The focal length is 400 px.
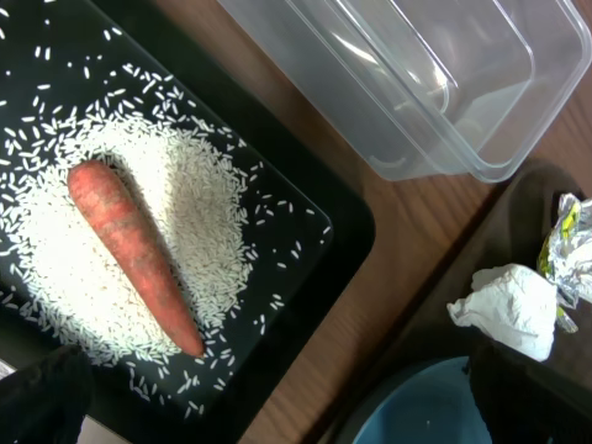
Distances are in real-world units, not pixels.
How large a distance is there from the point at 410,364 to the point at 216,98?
0.237 metres

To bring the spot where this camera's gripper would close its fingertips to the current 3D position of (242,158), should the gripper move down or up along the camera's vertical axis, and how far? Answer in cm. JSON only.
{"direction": "up", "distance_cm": 7.6}

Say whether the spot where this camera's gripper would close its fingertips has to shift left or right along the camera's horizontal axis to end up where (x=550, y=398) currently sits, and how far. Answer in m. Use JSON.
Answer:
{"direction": "right", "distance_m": 0.050}

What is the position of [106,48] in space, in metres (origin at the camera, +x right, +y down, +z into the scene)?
(-0.116, -0.106, 0.238)

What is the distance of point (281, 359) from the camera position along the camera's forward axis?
247mm

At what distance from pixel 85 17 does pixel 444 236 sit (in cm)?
29.6

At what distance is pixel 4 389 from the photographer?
0.067 m

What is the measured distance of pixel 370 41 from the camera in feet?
0.655

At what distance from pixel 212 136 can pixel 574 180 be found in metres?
0.335

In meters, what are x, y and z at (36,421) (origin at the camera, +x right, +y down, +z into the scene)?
(-0.050, 0.038, 0.073)

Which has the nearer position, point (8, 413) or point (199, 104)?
point (8, 413)

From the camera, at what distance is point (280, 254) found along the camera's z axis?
273 millimetres

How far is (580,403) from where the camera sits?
6.6 cm

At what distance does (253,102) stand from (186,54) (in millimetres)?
48

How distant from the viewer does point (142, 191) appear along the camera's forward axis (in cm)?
24.1

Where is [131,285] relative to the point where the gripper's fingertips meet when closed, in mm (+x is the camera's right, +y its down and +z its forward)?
(-94, 4, 141)

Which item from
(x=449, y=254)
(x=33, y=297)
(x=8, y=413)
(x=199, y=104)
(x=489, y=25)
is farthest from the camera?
(x=449, y=254)

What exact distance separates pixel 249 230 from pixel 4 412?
204 millimetres

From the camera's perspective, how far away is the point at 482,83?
1.016 ft

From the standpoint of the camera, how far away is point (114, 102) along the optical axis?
9.36 inches

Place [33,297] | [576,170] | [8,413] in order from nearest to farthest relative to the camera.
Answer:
[8,413] < [33,297] < [576,170]

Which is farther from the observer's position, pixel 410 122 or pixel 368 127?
pixel 368 127

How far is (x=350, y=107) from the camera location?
259 millimetres

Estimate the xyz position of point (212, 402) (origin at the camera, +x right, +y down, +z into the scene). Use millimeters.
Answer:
(-53, 115, 251)

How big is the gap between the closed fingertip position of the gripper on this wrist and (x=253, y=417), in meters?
0.153

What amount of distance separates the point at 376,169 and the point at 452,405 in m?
0.193

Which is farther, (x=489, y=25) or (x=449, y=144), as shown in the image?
(x=489, y=25)
